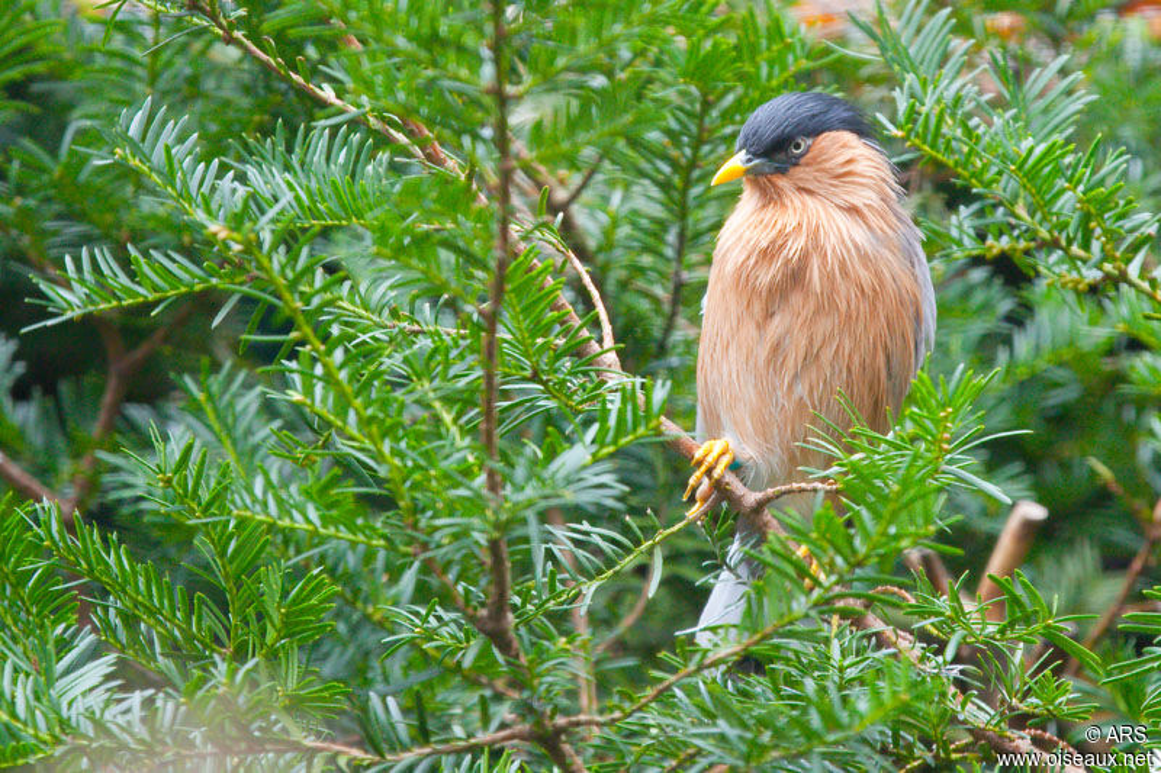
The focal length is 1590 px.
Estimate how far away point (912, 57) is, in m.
0.536
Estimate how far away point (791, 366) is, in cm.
61.0
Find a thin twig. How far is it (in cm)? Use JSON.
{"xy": [675, 443], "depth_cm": 47.9}
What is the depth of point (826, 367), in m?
0.608
